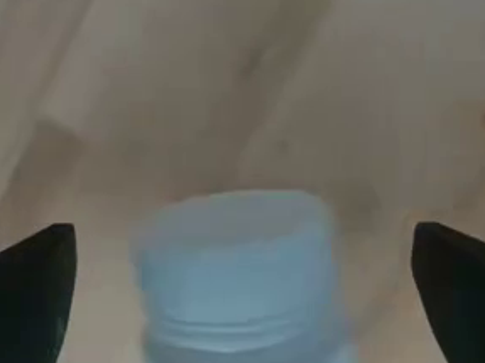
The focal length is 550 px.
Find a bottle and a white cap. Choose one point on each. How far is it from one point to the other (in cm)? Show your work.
Bottle: pixel (249, 346), depth: about 9.8 cm
White cap: pixel (234, 249), depth: about 9.7 cm
Gap in the image plane: about 1.8 cm
Depth gap = 9.8 - 9.7 = 0.1 cm
Distance = sqrt(gap in the image plane^2 + depth gap^2) = sqrt(1.8^2 + 0.1^2) = 1.8 cm
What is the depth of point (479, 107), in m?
0.111
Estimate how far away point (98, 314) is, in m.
0.136
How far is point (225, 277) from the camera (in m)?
0.097
